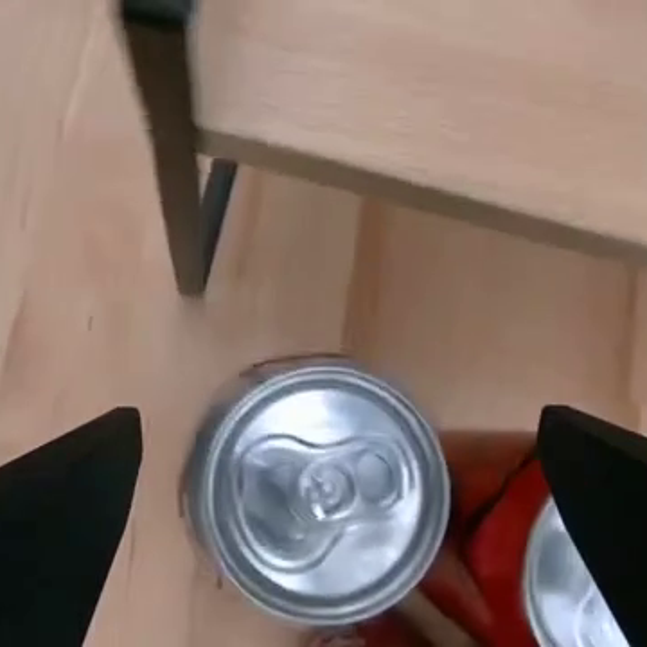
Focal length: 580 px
The in-plane displacement between the gripper axis and the silver can at 319,473 amounts to 4 millimeters to the left and 19 millimeters down.
The remaining forward travel before the fingers are even with the silver can at 319,473 is 11 millimeters.
